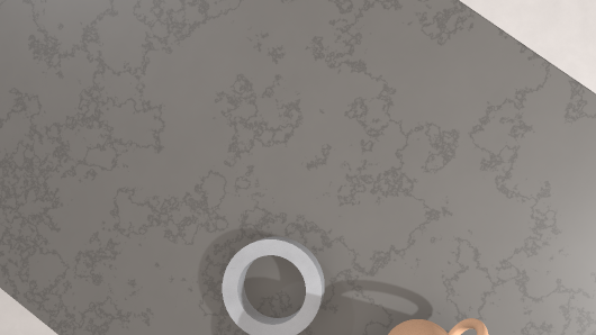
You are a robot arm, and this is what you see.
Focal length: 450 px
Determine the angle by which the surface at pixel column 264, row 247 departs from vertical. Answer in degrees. 90
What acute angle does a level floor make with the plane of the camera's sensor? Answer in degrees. 11
